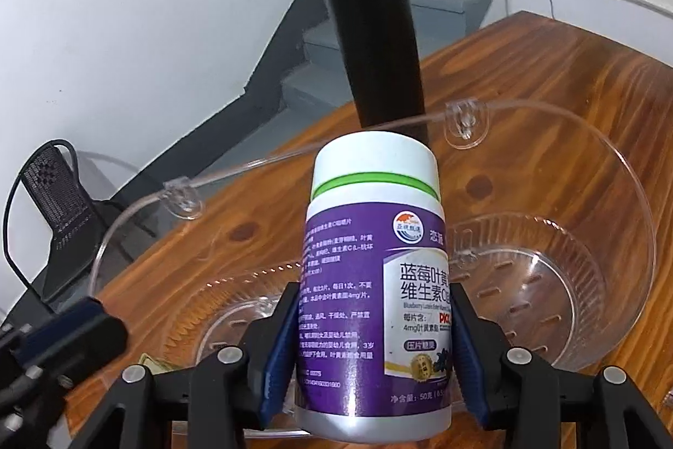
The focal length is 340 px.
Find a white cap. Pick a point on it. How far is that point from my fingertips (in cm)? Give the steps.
Where the fingertips would meet: at (375, 295), depth ≈ 12.9 cm
White cap: at (360, 152), depth ≈ 10.7 cm
Ahead = object depth - fingertip depth = 10.7 - 12.9 = -2.2 cm
Right of the fingertips ≈ -0.5 cm
Down from the fingertips ≈ -5.2 cm
Straight-line distance = √(ahead² + right² + down²) = √((-2.2)² + (-0.5)² + (-5.2)²) = 5.7 cm
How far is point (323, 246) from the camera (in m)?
0.097
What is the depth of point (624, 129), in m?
0.296
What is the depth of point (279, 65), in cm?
165.4
